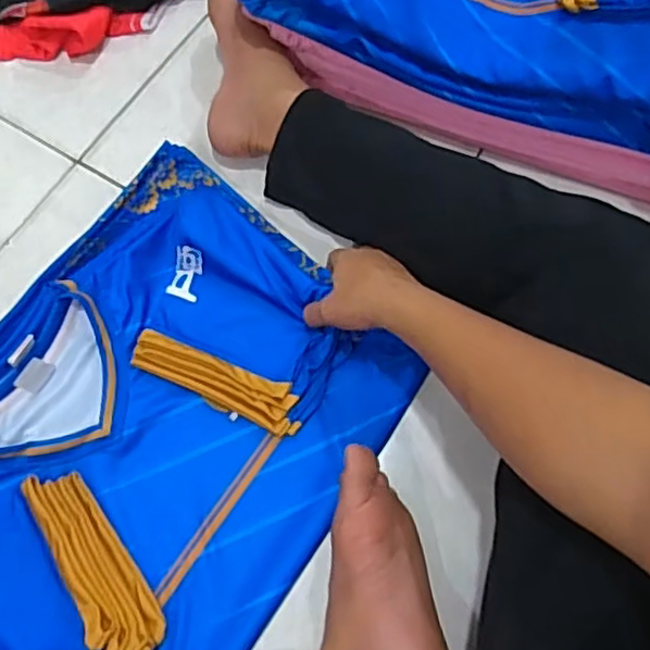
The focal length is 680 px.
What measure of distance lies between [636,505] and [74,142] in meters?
0.695

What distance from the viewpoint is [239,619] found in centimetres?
63.5

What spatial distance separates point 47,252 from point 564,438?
1.897ft

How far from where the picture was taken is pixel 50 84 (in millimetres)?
817

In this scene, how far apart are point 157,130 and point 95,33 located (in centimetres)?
16.0

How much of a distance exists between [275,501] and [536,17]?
0.527 metres

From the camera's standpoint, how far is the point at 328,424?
66.4 cm

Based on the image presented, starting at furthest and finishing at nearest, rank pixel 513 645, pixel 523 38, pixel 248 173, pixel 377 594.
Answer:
pixel 248 173 → pixel 523 38 → pixel 377 594 → pixel 513 645

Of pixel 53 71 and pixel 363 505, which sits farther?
pixel 53 71

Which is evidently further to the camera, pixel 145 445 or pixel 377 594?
pixel 145 445

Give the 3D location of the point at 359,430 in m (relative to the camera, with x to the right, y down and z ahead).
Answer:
(0.033, 0.097, 0.662)

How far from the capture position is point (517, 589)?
0.510 metres

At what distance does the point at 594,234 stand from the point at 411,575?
1.057 feet

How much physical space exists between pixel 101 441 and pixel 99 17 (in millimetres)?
514

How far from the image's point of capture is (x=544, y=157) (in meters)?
0.751

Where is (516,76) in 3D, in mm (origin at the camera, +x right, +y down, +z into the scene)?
(192, -248, 646)

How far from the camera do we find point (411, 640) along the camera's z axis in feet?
1.862

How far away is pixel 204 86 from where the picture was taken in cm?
80.7

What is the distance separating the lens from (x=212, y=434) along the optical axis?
68.0cm

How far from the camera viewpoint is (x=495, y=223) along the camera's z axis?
1.880 ft

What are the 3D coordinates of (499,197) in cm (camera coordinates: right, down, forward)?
(15.2, -11.2, 57.7)

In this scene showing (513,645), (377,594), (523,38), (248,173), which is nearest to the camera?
(513,645)

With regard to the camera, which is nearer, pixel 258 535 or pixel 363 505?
pixel 363 505
